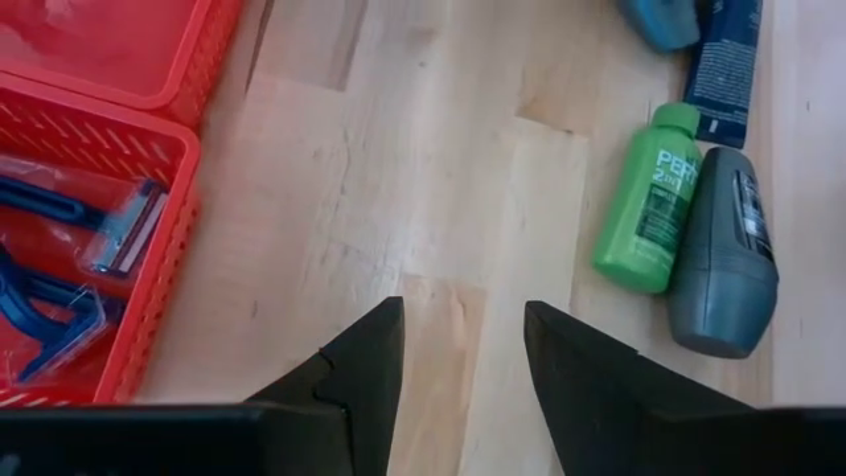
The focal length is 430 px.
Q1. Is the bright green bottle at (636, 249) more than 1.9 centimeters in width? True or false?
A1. true

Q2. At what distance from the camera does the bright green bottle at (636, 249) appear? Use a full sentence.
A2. The bright green bottle at (636, 249) appears at a camera distance of 7.8 inches.

